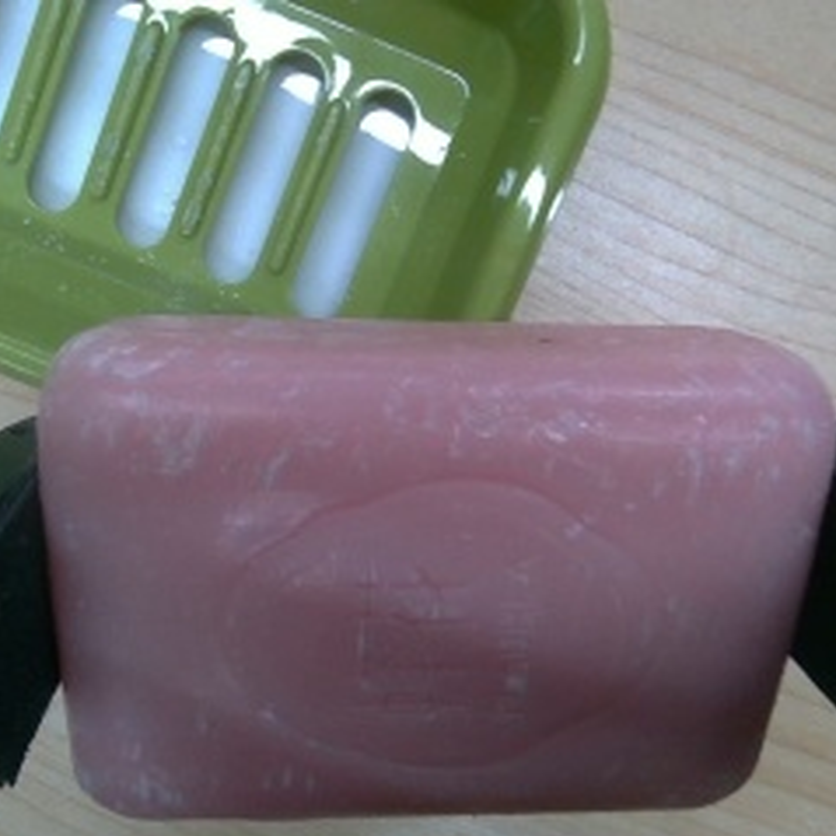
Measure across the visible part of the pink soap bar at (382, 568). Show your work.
Physical size ≈ 7.1 cm
Edge pixels: (54, 568), (806, 568)
Size in the image = 806 - 54 = 752 px
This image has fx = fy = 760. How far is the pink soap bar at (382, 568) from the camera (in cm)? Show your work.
Depth = focal length · physical size / size in the image = 760 · 7.1 / 752 = 7.2 cm
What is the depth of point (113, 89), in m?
0.136
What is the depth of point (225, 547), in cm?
6.7
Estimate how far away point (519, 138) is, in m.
0.117
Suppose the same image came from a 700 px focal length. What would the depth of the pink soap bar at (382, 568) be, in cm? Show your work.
Depth = focal length · physical size / size in the image = 700 · 7.1 / 752 = 6.6 cm
